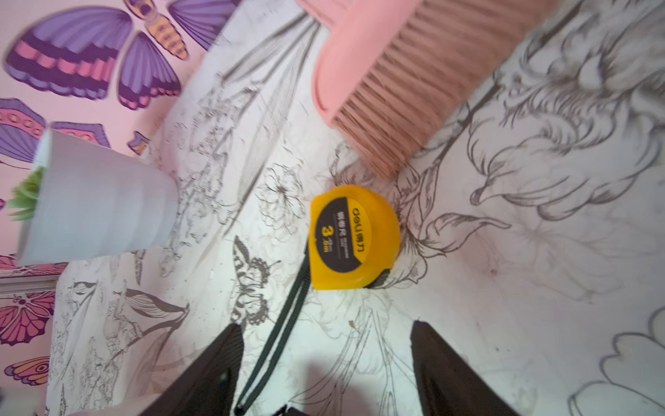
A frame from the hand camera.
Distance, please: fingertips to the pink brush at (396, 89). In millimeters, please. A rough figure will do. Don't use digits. one hundred thirty-three millimetres
